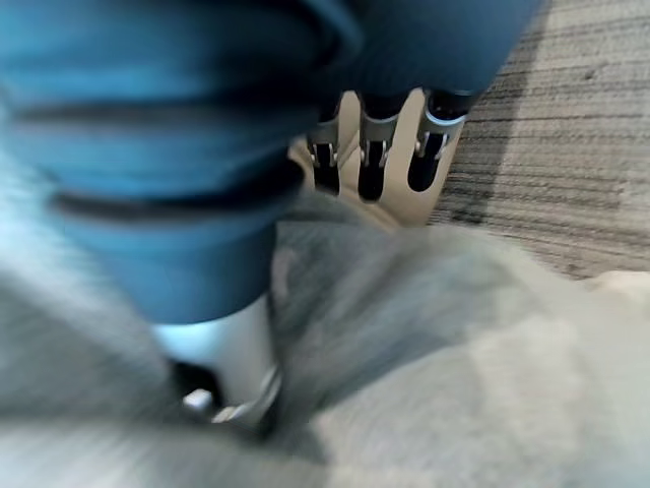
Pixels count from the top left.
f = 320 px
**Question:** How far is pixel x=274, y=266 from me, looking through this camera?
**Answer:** 9.6cm.

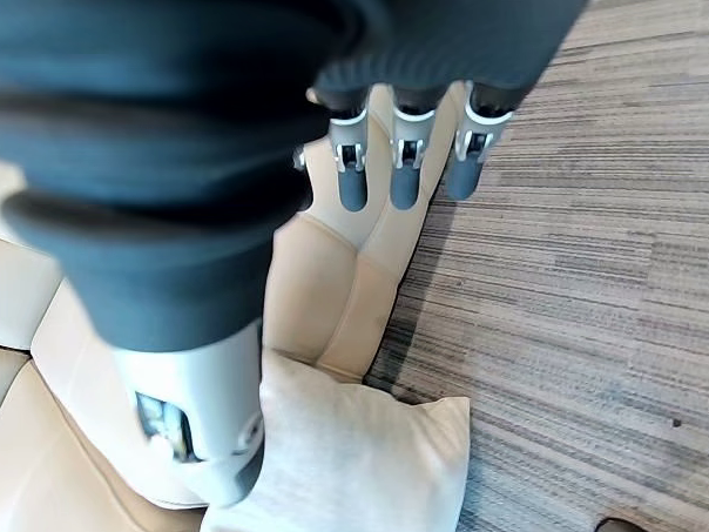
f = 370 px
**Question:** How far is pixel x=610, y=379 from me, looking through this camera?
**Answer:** 58.9cm.

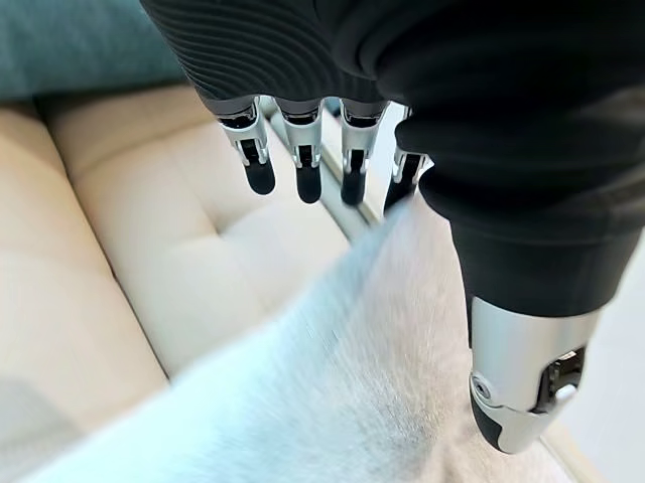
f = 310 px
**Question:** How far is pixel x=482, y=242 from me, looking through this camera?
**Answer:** 5.8cm.

